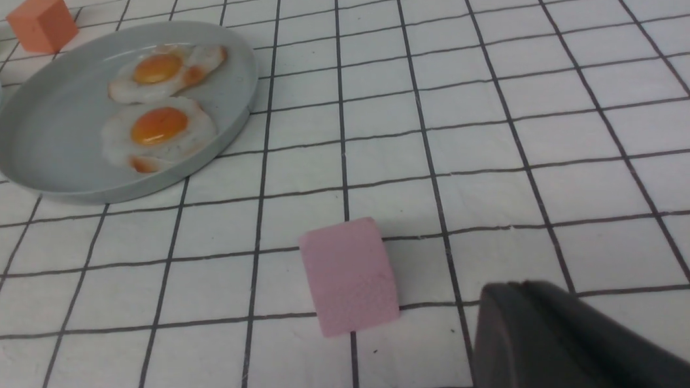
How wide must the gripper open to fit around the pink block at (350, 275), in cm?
3.5 cm
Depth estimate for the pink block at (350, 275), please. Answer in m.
0.244 m
